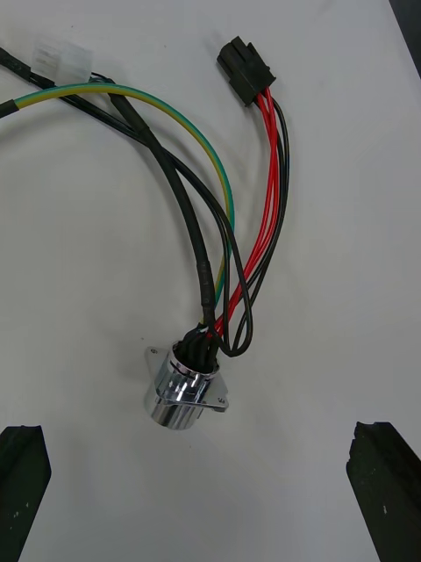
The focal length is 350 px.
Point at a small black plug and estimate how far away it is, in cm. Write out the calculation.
Position in the image: (243, 72)
Endpoints: (226, 45), (261, 92)
Size in pixels = sqrt((261 - 226)^2 + (92 - 45)^2) = 59 px
Physical size ≈ 2.5 cm
Depth = focal length * physical size / size in pixels = 350 * 2.5 / 59 = 14.8 cm
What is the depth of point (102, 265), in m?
0.147
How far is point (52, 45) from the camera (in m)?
0.136
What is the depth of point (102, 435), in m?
0.151
